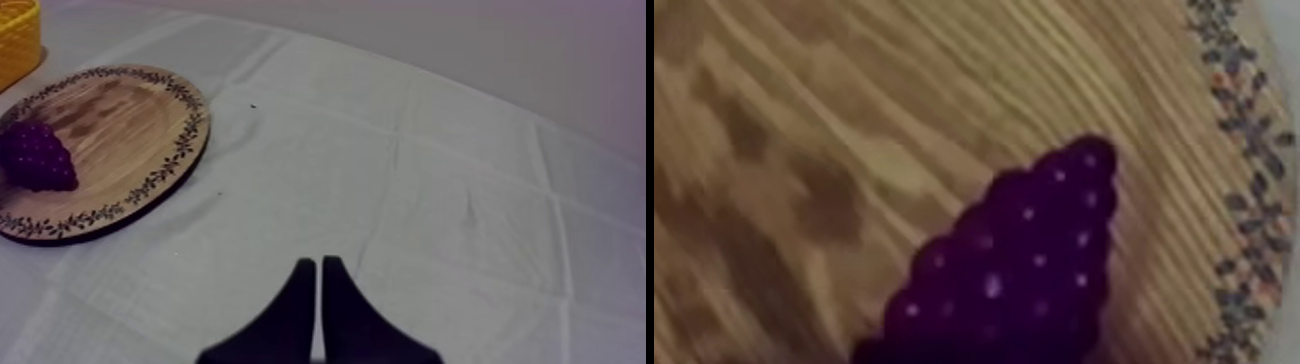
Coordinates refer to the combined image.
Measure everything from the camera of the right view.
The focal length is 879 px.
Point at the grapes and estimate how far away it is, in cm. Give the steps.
Pixel: (1011, 265)
Endpoints: (951, 228), (1100, 313)
Size in the image = sqrt((1100 - 951)**2 + (313 - 228)**2) = 172 px
Real size ~ 6.5 cm
Depth = focal length * real size / size in the image = 879 * 6.5 / 172 = 33.2 cm
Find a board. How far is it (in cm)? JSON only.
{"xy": [761, 73], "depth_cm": 35.7}
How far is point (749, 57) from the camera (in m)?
0.359
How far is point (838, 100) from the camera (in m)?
0.349
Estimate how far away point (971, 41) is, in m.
0.342
